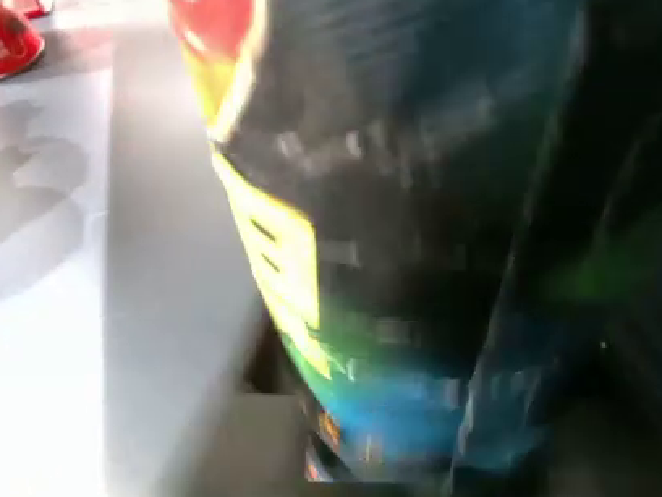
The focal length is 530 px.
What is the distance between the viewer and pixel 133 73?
0.348 meters

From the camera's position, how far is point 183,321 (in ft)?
0.714

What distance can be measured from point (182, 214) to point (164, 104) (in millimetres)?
99

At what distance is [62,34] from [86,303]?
10.59 inches

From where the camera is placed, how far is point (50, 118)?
0.326 meters

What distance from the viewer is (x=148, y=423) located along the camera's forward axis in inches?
7.60

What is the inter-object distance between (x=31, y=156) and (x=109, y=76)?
0.080m

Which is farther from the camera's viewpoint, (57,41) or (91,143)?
(57,41)

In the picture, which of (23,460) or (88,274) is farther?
(88,274)

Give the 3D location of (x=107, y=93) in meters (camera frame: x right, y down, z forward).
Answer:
(-0.139, -0.097, 0.337)

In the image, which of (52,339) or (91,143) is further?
(91,143)

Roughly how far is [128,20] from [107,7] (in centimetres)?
3.9

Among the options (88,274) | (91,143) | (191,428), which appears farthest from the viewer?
(91,143)

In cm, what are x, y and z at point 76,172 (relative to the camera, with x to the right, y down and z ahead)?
(-13.5, -4.0, 28.8)

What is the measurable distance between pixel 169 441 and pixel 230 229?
0.313ft

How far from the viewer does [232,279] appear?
0.225 meters

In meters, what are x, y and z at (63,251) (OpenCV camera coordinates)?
(-0.124, 0.002, 0.254)

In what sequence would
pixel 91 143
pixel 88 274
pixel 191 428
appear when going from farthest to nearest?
pixel 91 143 > pixel 88 274 > pixel 191 428

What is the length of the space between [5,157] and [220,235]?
153 mm

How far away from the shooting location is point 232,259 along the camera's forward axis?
0.759 feet

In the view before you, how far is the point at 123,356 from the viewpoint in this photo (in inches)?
8.39

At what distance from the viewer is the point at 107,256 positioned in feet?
0.813

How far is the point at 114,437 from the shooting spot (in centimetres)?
19.2
